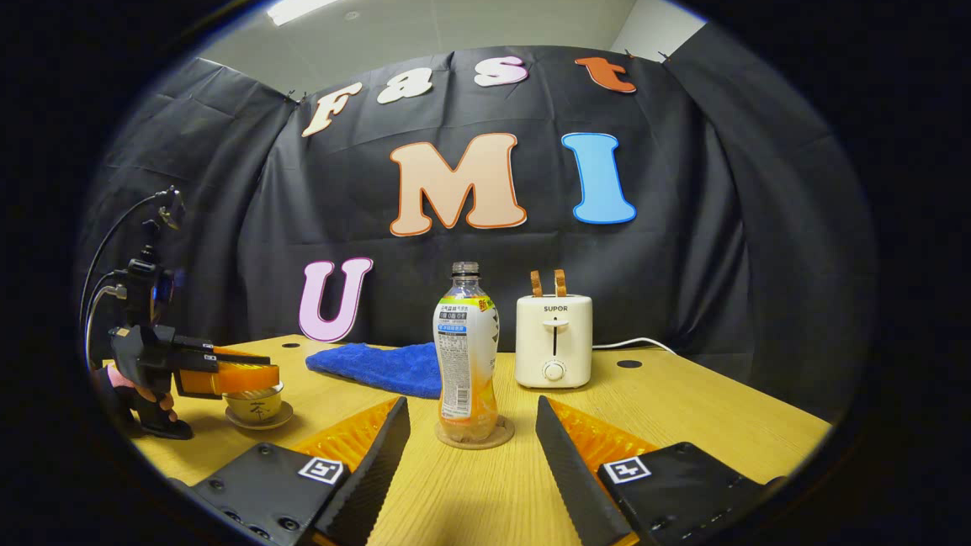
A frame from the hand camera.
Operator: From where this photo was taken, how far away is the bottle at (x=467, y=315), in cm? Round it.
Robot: 23
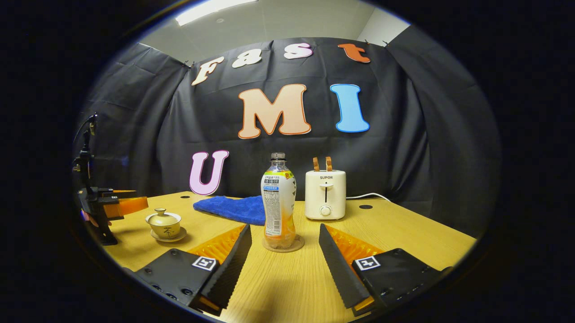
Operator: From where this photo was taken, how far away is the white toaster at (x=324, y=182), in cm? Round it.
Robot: 39
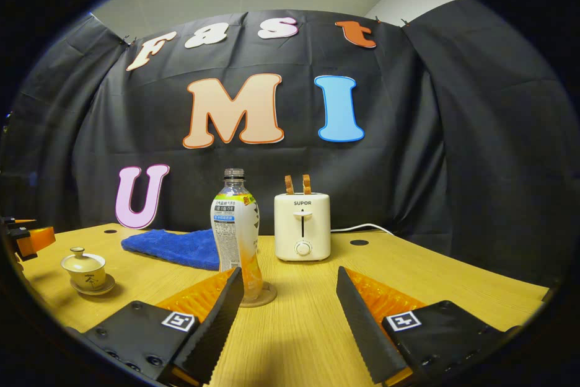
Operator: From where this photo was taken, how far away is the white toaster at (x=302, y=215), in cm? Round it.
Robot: 39
